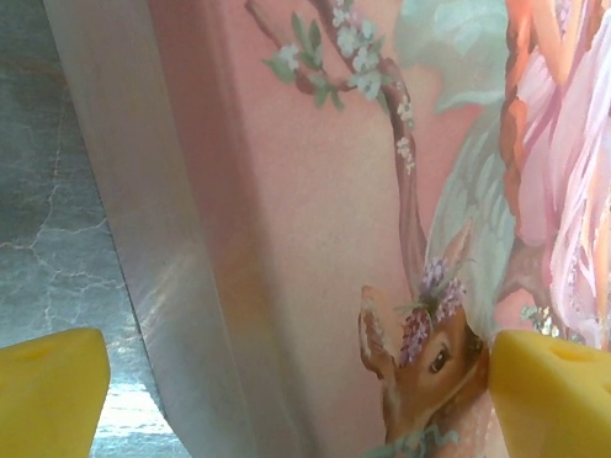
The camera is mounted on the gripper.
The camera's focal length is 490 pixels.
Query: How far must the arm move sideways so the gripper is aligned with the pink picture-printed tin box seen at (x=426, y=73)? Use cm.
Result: I'd say 1.9 centimetres right.
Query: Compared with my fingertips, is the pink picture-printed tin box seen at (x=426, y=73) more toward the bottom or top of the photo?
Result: The pink picture-printed tin box seen at (x=426, y=73) is closer to the top edge than the fingertips.
